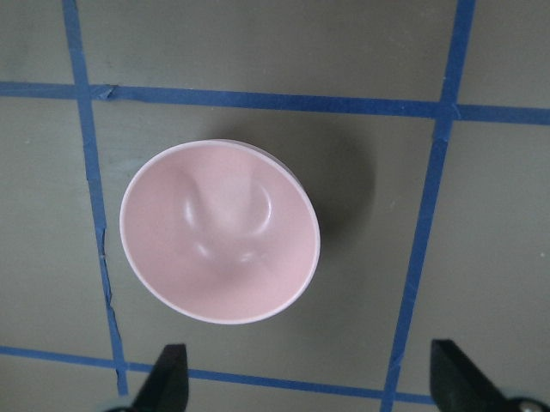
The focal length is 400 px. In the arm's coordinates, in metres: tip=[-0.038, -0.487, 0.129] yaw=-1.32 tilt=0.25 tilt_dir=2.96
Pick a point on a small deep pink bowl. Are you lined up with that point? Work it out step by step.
Small deep pink bowl: at (220, 236)
Going straight down, the gripper lands at: (311, 264)
Error right in the picture ≈ -0.067 m
Error up in the picture ≈ -0.005 m (as if seen from straight overhead; perspective puts the point's pixel above the landing spot)
Picture right, in the arm's axes = (cos(yaw), sin(yaw)) = (cos(-1.32), sin(-1.32)) = (0.248, -0.969)
Picture up, in the arm's axes = (-sin(yaw), cos(yaw)) = (0.969, 0.248)
Move = error right · picture right + error up · picture up = -0.067 · (0.248, -0.969) + (-0.005) · (0.969, 0.248) = (-0.021, 0.064) m
Target = tip + move = (-0.038, -0.487) + (-0.021, 0.064) = (-0.059, -0.423) m
Distance to move = √((-0.021)² + 0.064²) = 0.067 m
Lined up (within 0.02 m)? 0.067 ≥ 0.02, so no
